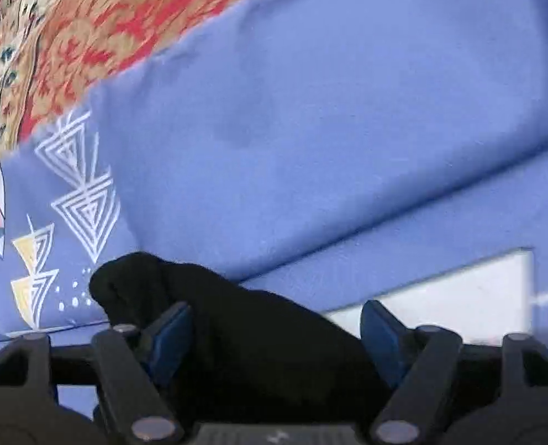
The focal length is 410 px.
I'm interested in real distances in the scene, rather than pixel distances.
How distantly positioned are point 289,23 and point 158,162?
0.086 metres

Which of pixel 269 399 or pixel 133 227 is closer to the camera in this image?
pixel 269 399

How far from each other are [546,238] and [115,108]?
0.200m

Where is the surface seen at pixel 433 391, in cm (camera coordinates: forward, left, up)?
(6.5, -2.9, -3.1)

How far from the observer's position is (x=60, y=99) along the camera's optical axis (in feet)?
0.741

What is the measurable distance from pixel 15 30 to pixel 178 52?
0.252 m

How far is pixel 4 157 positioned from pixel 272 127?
234mm

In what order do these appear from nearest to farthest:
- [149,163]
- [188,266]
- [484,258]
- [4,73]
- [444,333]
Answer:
1. [444,333]
2. [484,258]
3. [188,266]
4. [149,163]
5. [4,73]

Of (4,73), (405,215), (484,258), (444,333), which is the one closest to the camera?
(444,333)

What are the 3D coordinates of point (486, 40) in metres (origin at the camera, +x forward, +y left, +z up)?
(0.112, -0.070, 0.059)

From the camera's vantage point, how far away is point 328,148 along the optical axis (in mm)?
142

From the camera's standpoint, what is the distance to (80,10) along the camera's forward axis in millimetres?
235

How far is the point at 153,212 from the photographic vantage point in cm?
18.7

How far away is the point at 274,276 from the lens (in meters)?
0.154

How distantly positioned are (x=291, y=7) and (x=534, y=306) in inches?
5.52

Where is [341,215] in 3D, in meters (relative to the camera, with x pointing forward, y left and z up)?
(0.140, -0.023, 0.003)

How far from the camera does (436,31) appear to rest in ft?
0.397

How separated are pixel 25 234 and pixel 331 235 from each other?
0.232m

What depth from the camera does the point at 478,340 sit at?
0.338 feet

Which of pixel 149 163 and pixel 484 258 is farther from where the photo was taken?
pixel 149 163

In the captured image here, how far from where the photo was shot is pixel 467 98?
0.382ft

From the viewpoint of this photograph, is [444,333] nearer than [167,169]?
Yes

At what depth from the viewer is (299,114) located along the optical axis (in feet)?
0.486
